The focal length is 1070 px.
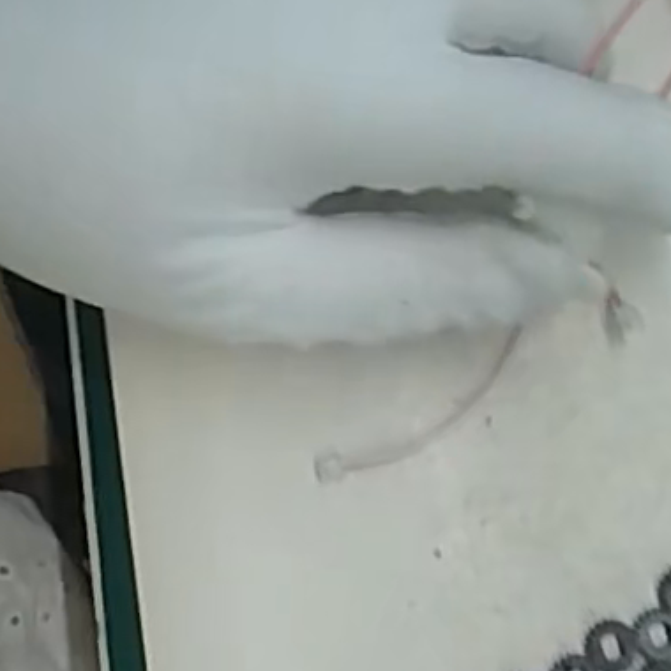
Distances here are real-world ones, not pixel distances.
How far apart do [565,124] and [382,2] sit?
0.126 feet

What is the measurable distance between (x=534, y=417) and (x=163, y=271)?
0.084m

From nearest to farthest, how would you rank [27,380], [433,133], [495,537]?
[433,133] → [495,537] → [27,380]

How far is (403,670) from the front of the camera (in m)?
0.212

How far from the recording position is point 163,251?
18.9 cm

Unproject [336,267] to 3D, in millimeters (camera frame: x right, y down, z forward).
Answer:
(0, -12, 193)

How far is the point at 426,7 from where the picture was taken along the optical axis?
0.186 m

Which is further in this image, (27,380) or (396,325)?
(27,380)

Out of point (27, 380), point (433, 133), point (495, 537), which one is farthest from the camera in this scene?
point (27, 380)

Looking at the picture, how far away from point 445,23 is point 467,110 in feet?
0.052

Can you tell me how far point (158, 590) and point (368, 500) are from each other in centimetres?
4.7

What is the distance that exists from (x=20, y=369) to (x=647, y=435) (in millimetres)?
223

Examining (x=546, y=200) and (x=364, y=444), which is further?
(x=364, y=444)

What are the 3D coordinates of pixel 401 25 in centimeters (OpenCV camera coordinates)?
(1.1, -5.3, 18.5)

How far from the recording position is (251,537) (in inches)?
8.62

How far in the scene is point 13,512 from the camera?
380 millimetres

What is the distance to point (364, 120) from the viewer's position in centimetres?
18.4

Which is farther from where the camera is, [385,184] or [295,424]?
[295,424]

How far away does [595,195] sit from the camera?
0.640 ft

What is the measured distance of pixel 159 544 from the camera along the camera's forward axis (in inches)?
8.65

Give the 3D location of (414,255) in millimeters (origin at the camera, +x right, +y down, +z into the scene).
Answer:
(14, -15, 194)

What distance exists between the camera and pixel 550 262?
19.7 cm
